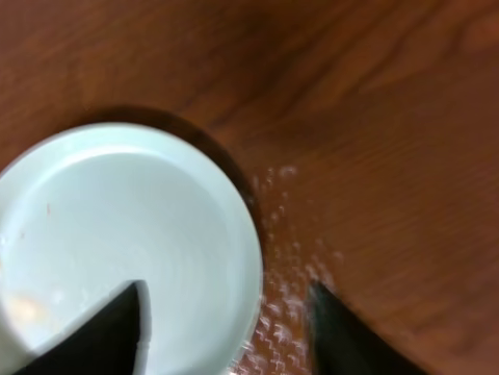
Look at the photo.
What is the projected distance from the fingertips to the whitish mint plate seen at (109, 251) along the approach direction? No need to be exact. 12 cm
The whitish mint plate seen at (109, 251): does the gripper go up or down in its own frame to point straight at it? down
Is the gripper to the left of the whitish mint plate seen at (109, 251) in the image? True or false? false
